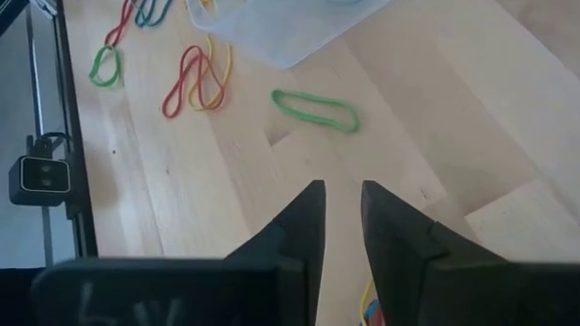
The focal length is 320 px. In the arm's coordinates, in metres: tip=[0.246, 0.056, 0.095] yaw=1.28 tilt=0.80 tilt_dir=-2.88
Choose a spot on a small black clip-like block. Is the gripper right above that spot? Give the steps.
Small black clip-like block: at (40, 188)
Going straight down, the gripper lands at: (408, 222)
Error right in the image ≈ -0.363 m
Error up in the image ≈ 0.043 m
Image right, in the arm's axes = (cos(yaw), sin(yaw)) = (cos(1.28), sin(1.28)) = (0.287, 0.958)
Image up, in the arm's axes = (-sin(yaw), cos(yaw)) = (-0.958, 0.287)
Move = error right * image right + error up * image up = -0.363 * (0.287, 0.958) + 0.043 * (-0.958, 0.287) = (-0.145, -0.335) m
Target = tip + move = (0.246, 0.056) + (-0.145, -0.335) = (0.101, -0.279) m
Distance to move = sqrt((-0.145)^2 + (-0.335)^2) = 0.365 m
Lined up (within 0.02 m)? 0.365 >= 0.02, so no
